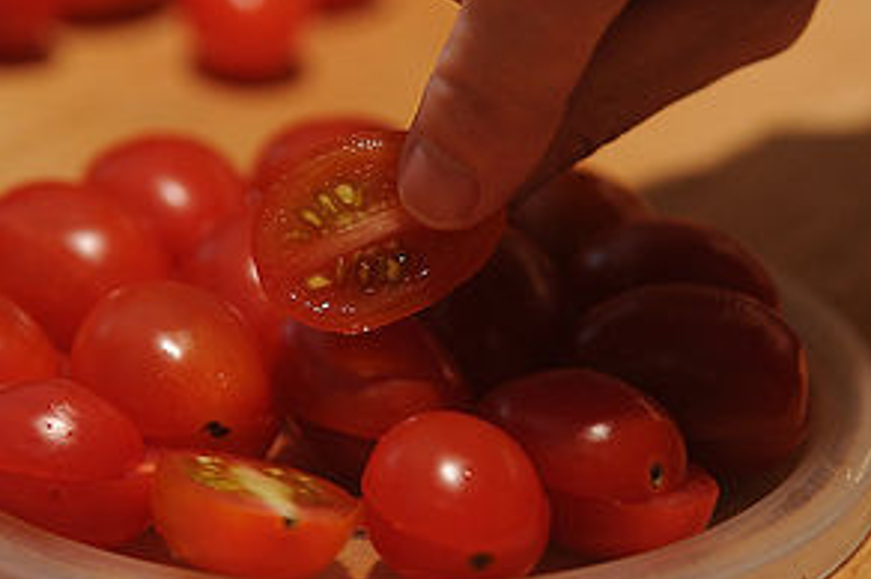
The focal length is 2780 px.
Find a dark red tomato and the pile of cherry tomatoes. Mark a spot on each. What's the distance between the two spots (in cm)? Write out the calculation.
Dark red tomato: pixel (356, 240), depth ≈ 30.8 cm
Pile of cherry tomatoes: pixel (332, 359), depth ≈ 31.1 cm
Difference across the image ≈ 1.4 cm
Depth difference = 31.1 − 30.8 = 0.3 cm
Distance = √(difference across the image² + depth difference²) = √(1.4² + 0.3²) = 1.4 cm
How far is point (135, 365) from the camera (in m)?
0.307
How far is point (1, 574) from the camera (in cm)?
29.9
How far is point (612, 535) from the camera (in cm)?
30.4
